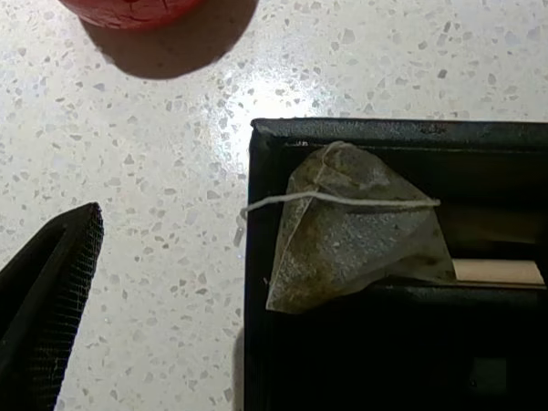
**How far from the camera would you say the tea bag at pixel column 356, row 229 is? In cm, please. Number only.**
13.0

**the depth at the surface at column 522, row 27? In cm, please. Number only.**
22.2

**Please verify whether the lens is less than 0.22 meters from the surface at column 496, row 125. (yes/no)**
Yes.

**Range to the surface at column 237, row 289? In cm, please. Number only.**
22.5

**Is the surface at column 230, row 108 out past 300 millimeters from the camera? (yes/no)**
No.

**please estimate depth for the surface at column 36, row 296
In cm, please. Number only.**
8.9

